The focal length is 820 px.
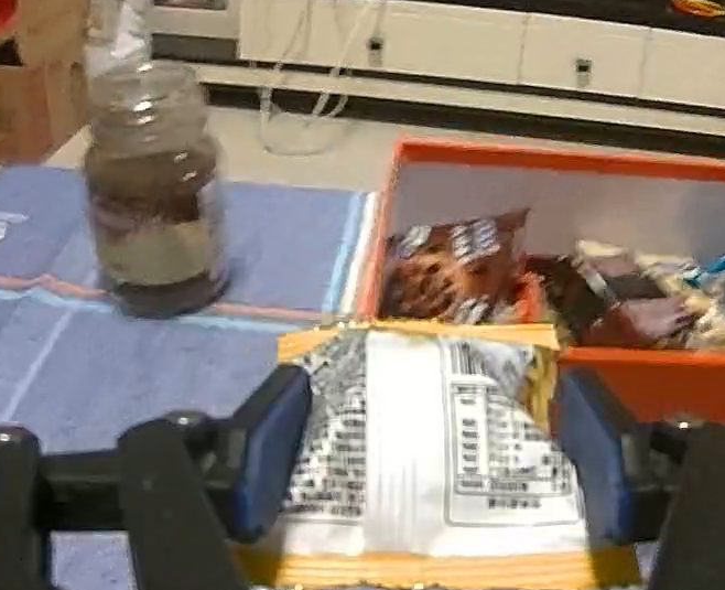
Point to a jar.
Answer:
[153,191]

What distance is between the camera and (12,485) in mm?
88

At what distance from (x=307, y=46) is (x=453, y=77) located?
295 mm

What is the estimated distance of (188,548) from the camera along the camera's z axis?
77mm

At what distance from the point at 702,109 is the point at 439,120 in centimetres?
53.5

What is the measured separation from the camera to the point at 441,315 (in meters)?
0.327

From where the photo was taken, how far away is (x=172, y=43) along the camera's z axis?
166.9cm

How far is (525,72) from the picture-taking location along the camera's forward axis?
60.05 inches

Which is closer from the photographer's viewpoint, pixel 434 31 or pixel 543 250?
pixel 543 250

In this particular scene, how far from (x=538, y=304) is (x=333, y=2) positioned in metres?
1.308

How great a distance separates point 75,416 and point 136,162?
134mm

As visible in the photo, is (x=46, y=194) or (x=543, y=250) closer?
(x=543, y=250)

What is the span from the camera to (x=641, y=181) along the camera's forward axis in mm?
415

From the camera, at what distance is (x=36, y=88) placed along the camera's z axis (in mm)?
1397

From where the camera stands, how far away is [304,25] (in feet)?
5.088

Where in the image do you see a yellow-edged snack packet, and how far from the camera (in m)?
(429,444), 0.133 m

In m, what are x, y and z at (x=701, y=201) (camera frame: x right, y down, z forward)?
(0.182, -0.048, 0.416)

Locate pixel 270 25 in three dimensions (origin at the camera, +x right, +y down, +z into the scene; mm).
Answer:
(-190, -527, 1567)

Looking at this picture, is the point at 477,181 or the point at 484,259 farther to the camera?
the point at 477,181
